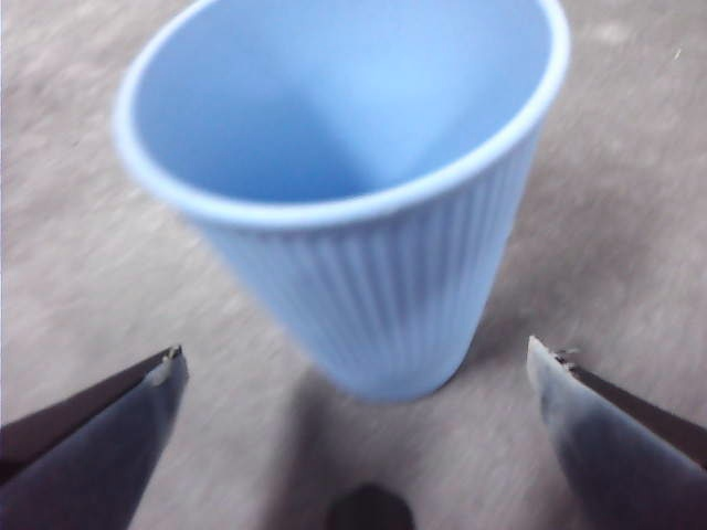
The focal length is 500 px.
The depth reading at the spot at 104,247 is 21.8 cm.
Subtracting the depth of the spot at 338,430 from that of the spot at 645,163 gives 5.0 cm.
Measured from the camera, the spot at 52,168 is 25.5 cm away.
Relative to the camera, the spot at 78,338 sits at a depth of 19.1 cm.
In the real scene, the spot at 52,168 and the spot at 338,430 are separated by 20.6 cm, point to point.
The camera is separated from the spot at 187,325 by 18.8 cm.
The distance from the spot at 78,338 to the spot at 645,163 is 23.6 cm.
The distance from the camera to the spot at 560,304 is 17.3 cm.
